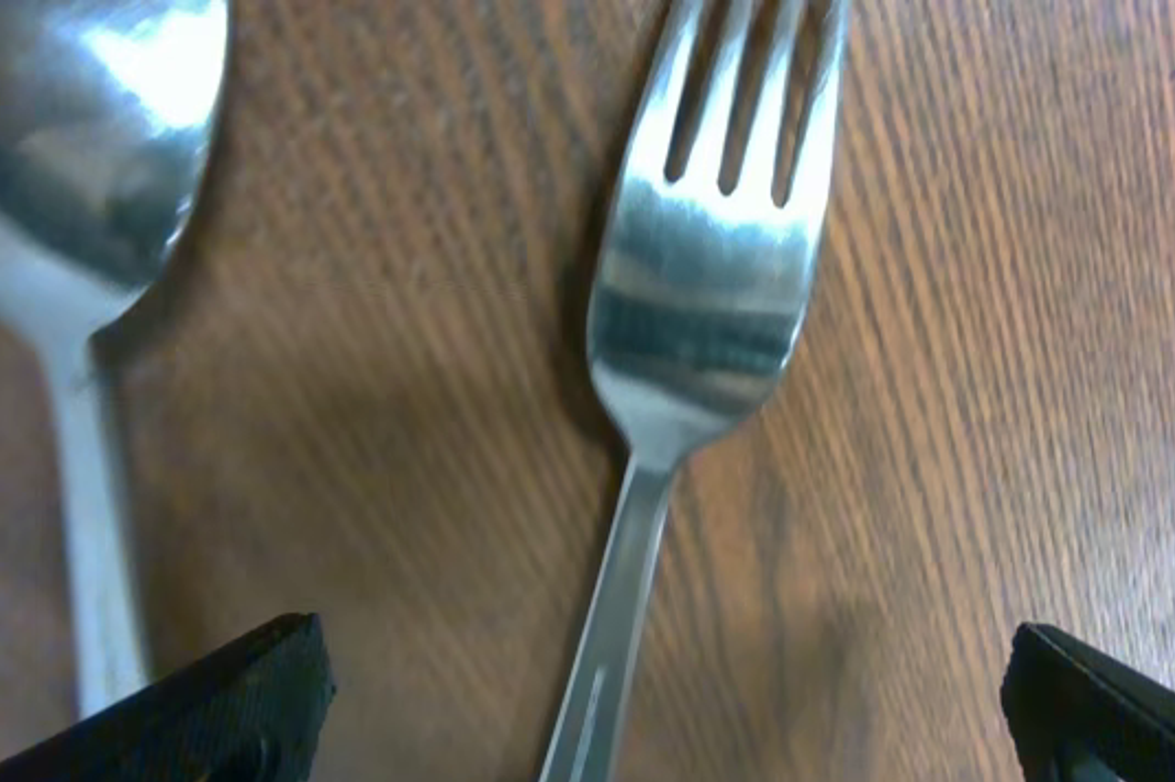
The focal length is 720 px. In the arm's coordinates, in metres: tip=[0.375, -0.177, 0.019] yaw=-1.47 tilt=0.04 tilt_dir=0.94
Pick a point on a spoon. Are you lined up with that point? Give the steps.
Spoon: at (93, 73)
Where the gripper would land: (666, 536)
Error right in the image: about -0.073 m
Error up in the image: about 0.072 m
Image right, in the arm's axes = (cos(yaw), sin(yaw)) = (cos(-1.47), sin(-1.47)) = (0.101, -0.995)
Image up, in the arm's axes = (-sin(yaw), cos(yaw)) = (0.995, 0.101)
Move = error right * image right + error up * image up = -0.073 * (0.101, -0.995) + 0.072 * (0.995, 0.101) = (0.064, 0.080) m
Goal = tip + move = (0.375, -0.177) + (0.064, 0.080) = (0.439, -0.097) m
Distance to move = sqrt(0.064^2 + 0.080^2) = 0.102 m
Lined up (within 0.02 m)? 0.102 >= 0.02, so no
